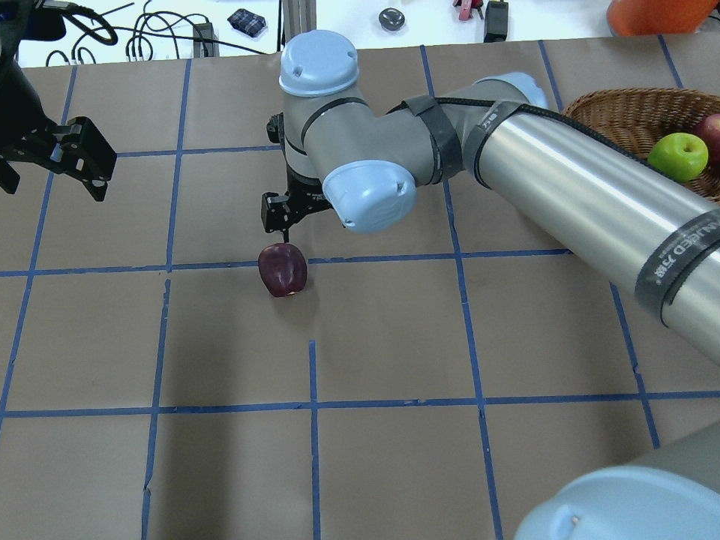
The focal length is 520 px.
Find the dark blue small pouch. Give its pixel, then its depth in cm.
(247, 22), 120.9 cm
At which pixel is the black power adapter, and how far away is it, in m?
(495, 26), 1.154 m
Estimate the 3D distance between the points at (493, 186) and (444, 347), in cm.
40.9
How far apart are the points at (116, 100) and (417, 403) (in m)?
0.814
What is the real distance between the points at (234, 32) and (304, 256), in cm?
66.9
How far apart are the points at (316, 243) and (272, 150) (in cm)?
21.4
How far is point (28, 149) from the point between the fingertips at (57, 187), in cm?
9.2
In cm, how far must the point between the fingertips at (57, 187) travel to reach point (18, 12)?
17.3
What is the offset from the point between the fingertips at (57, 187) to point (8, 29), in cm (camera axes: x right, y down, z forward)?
3.1, -9.3, -14.4
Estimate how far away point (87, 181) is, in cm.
48.2
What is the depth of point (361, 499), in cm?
72.5
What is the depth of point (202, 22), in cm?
122.0
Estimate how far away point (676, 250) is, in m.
0.304
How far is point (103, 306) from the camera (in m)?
0.870
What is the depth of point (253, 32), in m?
1.212
